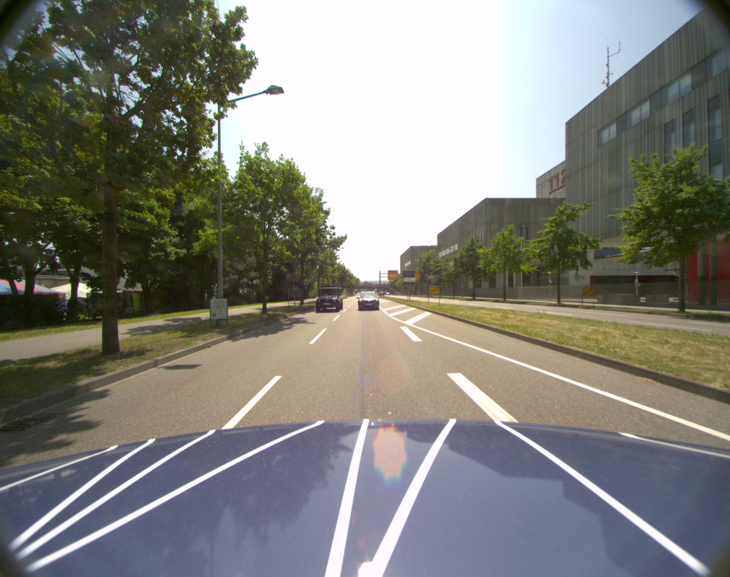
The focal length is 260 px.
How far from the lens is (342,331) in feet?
34.8

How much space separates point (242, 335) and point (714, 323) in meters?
22.4

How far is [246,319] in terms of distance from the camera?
47.8 feet

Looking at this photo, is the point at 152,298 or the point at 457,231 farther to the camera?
the point at 457,231

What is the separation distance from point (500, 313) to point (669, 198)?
44.9ft

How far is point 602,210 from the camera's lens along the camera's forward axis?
1126 inches

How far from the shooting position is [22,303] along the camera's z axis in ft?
46.4

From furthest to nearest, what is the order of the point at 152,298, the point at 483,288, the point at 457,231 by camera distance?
the point at 457,231, the point at 483,288, the point at 152,298

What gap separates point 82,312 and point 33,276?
134 inches

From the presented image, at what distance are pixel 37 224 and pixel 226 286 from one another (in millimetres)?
22314

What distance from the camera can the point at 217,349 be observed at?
7868mm

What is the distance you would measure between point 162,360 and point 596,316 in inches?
829

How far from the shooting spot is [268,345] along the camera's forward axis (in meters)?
8.34

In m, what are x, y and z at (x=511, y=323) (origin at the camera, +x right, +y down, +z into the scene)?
(5.98, 1.31, 10.57)

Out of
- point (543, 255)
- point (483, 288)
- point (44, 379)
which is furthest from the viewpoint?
point (483, 288)

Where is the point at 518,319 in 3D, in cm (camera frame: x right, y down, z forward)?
(708, 130, 1191)

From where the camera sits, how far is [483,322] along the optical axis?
1096cm

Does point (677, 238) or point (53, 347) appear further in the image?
point (677, 238)

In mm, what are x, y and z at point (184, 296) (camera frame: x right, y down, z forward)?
(-16476, 439, 23207)

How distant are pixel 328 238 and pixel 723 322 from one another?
26.2m

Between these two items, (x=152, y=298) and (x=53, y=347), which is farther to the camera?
(x=152, y=298)

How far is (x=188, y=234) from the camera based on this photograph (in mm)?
20997

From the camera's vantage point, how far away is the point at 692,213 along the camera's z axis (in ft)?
56.1
